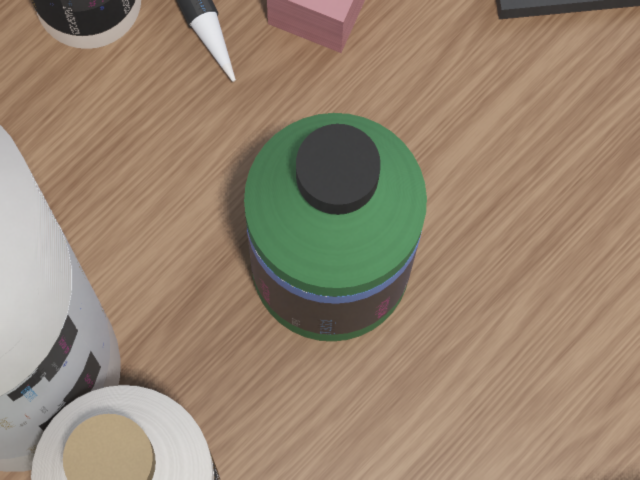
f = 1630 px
Pick the nearer of pixel 40,265 and the bottle at 333,224.
pixel 40,265
Using depth, how far is pixel 220,414 from the bottle at 333,224?
140mm
Let me know the depth of pixel 185,407.
697mm
So how far away from us is pixel 220,414 in this picture?
696mm
Compute the depth of pixel 66,312 in camera coordinates.
547mm
How far is pixel 40,265 located from pixel 307,24?
267mm
How far back from the lens is pixel 307,24?
724mm
